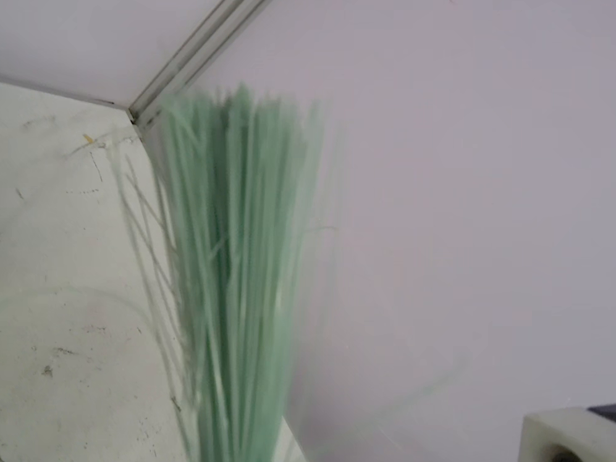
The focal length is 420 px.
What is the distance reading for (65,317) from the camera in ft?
1.049

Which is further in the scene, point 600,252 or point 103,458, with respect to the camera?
point 600,252

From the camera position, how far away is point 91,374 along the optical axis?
0.314 m

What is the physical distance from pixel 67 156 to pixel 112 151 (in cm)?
7.1

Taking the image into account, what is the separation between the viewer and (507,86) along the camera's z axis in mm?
481

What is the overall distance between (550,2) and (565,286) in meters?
0.266

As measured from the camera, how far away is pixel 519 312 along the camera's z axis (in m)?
0.497

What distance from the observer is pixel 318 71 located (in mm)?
540

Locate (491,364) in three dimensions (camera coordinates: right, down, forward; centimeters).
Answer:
(20.5, 14.5, 51.0)

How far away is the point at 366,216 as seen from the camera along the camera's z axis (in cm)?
53.8

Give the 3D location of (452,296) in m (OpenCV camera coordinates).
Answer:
(0.163, 0.074, 0.517)

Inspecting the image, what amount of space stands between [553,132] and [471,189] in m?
0.088

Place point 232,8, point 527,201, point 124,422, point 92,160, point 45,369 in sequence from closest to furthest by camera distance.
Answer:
point 45,369, point 124,422, point 92,160, point 527,201, point 232,8

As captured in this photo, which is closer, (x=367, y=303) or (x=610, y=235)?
(x=610, y=235)

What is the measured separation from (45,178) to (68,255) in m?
0.080

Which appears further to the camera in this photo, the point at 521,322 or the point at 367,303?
the point at 367,303

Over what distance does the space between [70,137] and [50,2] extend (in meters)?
0.122

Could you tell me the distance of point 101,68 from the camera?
503 mm

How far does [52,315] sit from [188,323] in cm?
31.4

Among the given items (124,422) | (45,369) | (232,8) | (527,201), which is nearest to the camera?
(45,369)

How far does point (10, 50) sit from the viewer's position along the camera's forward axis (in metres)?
0.397

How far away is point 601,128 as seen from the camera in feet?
1.512

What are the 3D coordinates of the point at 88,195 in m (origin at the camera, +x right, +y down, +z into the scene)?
(-0.232, -0.035, 0.413)
